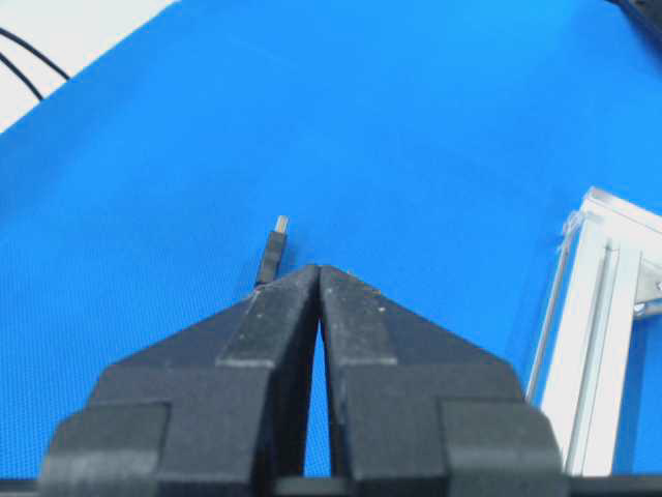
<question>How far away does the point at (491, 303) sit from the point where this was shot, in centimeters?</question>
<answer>Approximately 29.9 centimeters</answer>
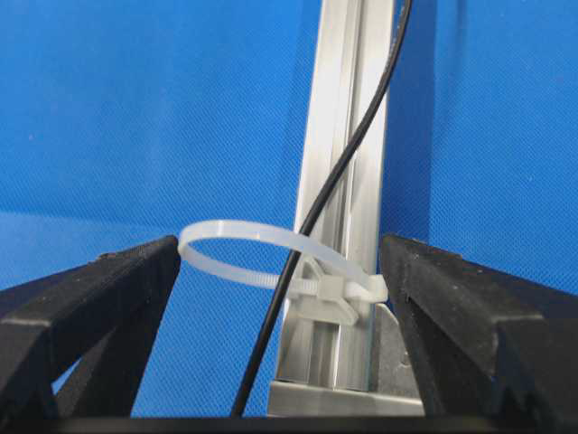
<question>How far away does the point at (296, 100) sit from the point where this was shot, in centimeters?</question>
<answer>Approximately 25.7 centimeters</answer>
